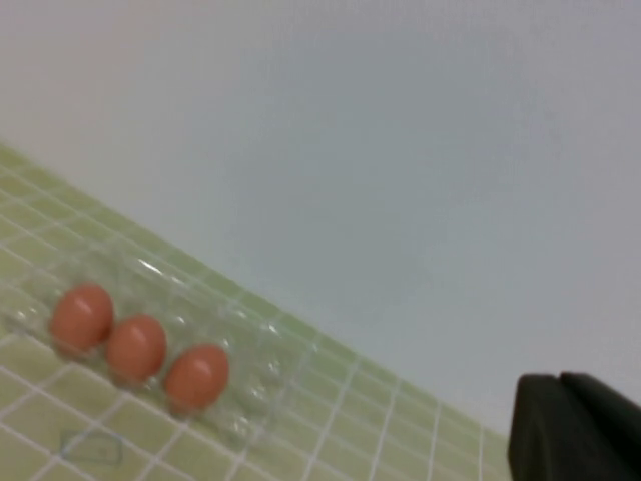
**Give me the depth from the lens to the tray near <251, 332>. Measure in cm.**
57.5cm

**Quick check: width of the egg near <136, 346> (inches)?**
1.8in

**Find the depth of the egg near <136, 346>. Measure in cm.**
41.9cm

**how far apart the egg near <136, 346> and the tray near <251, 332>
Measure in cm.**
16.8cm

